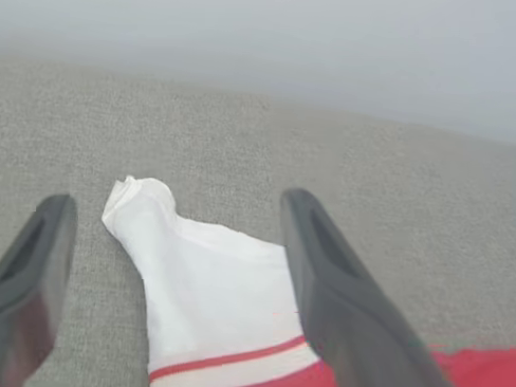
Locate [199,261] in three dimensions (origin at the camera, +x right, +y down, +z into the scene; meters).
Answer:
(-0.033, 0.037, 0.287)

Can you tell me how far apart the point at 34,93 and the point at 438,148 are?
0.337m

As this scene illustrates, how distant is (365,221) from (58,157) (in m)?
0.207

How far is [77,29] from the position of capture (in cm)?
55.2

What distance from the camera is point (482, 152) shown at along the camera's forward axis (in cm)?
48.7

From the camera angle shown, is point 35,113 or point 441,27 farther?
point 441,27

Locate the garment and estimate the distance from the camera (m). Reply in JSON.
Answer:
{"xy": [207, 302], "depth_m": 0.269}

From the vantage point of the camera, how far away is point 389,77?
0.648 m

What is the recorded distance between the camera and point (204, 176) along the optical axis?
1.140 ft

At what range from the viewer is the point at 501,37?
0.625 m

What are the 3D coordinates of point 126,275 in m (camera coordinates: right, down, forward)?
(-0.071, 0.044, 0.277)

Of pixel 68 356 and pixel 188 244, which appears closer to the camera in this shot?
pixel 68 356

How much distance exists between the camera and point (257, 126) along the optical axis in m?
0.413

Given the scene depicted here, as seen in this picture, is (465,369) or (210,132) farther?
(210,132)

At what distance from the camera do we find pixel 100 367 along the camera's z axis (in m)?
0.241

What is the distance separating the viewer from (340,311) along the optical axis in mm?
79

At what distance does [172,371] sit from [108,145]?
168 mm

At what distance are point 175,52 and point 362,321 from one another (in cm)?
55.4
